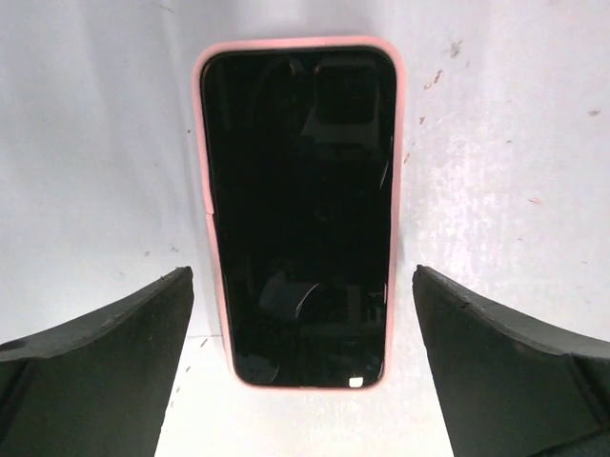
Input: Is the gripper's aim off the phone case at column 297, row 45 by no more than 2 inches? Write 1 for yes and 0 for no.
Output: 0
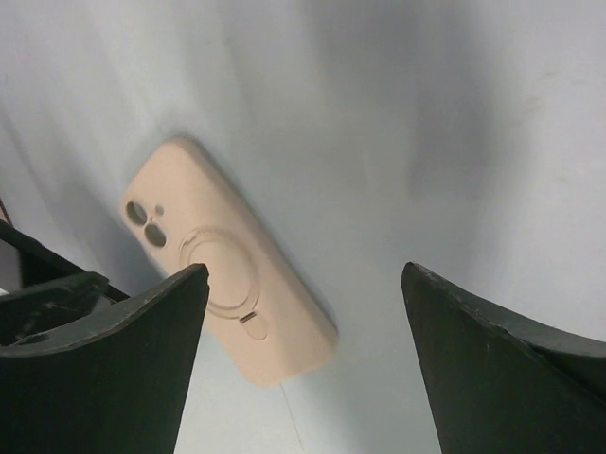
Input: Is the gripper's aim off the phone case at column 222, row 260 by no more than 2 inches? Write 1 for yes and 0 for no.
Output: 0
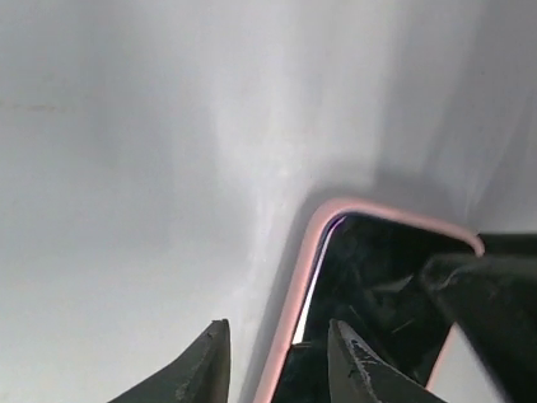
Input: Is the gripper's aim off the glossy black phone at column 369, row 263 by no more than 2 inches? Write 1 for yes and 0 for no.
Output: 1
